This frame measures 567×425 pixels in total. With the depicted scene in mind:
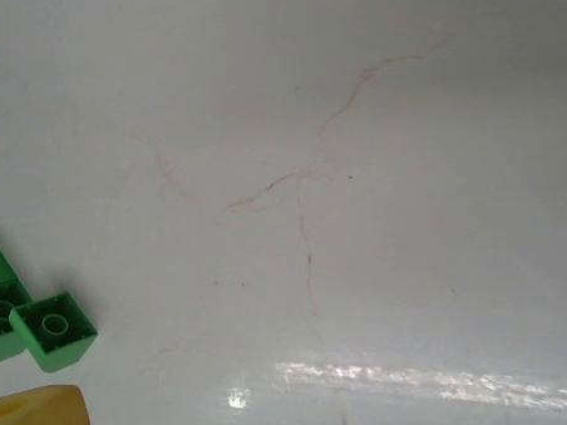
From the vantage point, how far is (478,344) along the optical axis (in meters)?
0.171

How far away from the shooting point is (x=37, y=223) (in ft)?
0.955

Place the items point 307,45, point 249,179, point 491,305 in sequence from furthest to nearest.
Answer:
1. point 249,179
2. point 307,45
3. point 491,305

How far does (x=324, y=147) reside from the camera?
0.632 feet

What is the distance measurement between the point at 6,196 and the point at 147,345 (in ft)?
0.420

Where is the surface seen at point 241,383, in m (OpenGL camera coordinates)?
(-0.020, -0.080, -0.230)

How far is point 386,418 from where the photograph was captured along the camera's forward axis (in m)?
0.193

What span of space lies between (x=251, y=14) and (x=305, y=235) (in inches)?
3.58

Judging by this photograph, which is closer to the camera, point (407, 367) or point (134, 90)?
point (407, 367)

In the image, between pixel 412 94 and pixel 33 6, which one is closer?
pixel 412 94

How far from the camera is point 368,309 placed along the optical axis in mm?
192

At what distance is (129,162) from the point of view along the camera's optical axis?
247 millimetres

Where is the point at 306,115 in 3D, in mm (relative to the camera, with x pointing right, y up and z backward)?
(9, 38, -195)

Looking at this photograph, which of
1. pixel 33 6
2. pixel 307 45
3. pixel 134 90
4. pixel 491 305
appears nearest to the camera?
pixel 491 305

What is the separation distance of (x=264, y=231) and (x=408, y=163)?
6.9 centimetres

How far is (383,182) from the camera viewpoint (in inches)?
7.18

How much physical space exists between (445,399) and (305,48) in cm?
14.5

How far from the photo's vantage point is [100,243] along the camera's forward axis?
0.872 feet

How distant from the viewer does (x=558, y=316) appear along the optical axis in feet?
0.512

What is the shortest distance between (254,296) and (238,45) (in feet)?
0.349

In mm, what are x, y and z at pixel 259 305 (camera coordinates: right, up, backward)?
(-11, -41, -218)

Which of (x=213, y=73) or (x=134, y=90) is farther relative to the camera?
(x=134, y=90)

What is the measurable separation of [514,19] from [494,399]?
0.131 meters
